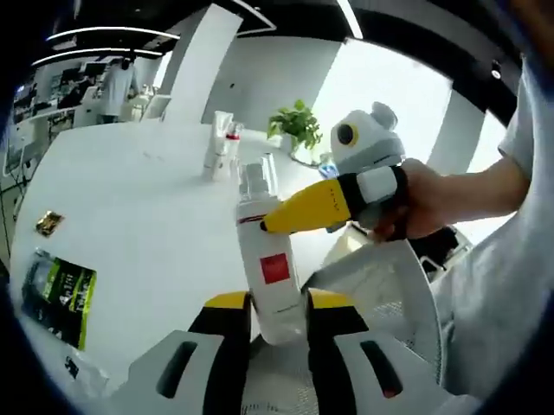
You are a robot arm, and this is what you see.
Question: Range to the spot at (227, 77)?
Answer: 2.83 meters

Question: The spot at (329, 54) further away than the spot at (319, 254)? Yes or no?
Answer: yes

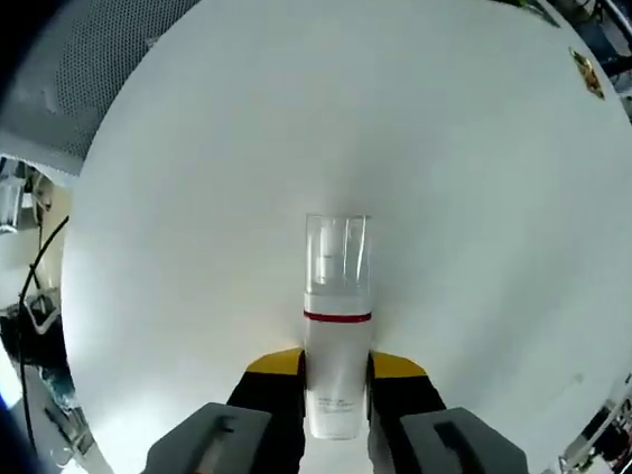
Question: Range to the spot at (473, 186)?
Answer: 0.10 meters

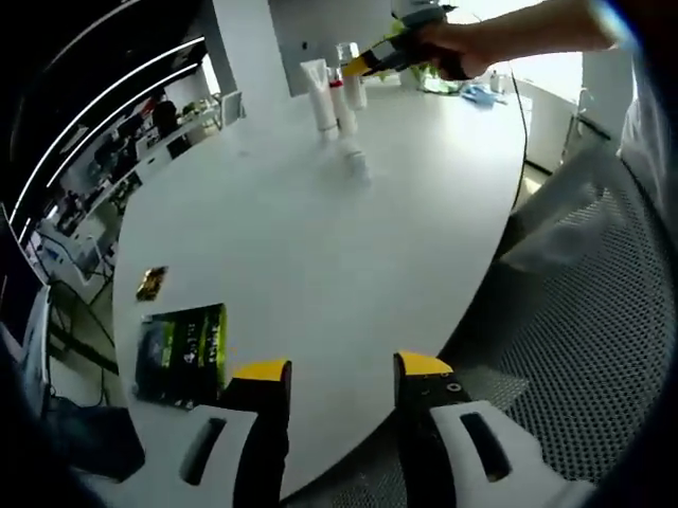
Question: Range to the spot at (447, 372)?
Answer: 0.08 meters

